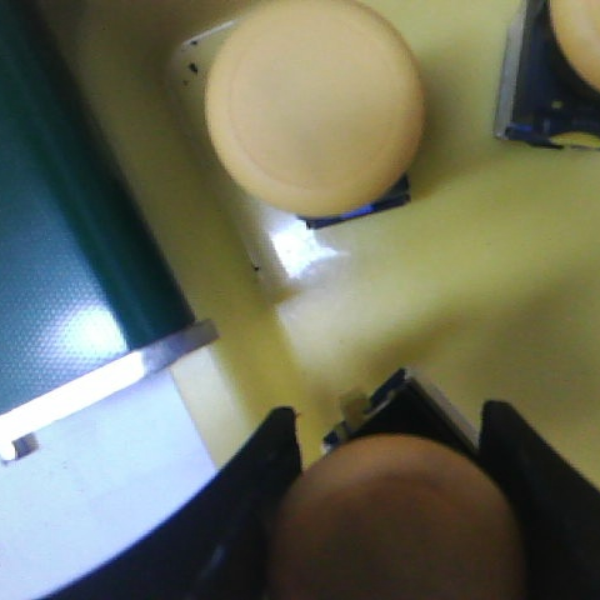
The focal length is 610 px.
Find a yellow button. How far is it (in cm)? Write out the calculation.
Position in the image: (314, 96)
Opposite edges: (206, 108), (423, 108)
Apparent span = 423 - 206 = 217 px
True span ≈ 3.8 cm
Distance = focal length · true span / apparent span = 610 · 3.8 / 217 = 10.7 cm
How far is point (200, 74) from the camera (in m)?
0.180
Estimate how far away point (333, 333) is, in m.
0.186
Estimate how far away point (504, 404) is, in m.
0.113
